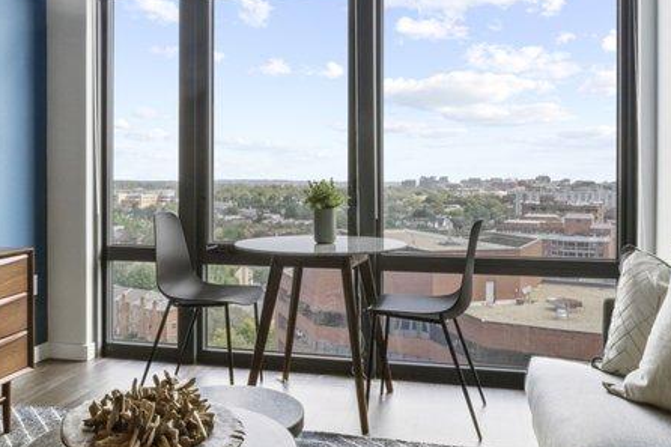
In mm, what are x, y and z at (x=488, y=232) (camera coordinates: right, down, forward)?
(865, 50, 3571)

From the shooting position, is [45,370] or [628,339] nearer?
[628,339]

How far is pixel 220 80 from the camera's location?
382 centimetres

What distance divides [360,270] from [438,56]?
1318 mm

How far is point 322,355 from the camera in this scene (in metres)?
3.70

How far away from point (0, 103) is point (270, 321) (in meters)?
2.03

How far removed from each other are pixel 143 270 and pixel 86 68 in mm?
1334

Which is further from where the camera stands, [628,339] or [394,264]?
[394,264]

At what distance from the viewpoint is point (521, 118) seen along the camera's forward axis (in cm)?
351

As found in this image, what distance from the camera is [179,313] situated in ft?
12.5

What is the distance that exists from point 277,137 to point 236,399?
2.04m

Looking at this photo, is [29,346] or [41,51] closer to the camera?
[29,346]

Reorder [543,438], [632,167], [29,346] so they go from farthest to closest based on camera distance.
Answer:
[632,167] → [29,346] → [543,438]

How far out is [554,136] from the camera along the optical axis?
11.4 ft

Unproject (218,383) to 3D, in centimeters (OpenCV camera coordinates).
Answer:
(-66, 90, 344)

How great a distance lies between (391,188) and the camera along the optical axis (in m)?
3.66

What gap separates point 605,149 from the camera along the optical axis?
3.46m

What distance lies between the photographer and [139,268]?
12.8 ft

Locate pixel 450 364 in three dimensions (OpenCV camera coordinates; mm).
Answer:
(648, 802, 3560)

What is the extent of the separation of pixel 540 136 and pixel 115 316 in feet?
9.34

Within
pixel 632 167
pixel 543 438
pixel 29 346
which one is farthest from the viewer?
pixel 632 167

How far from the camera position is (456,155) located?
3.58 metres

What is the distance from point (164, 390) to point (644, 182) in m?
2.84
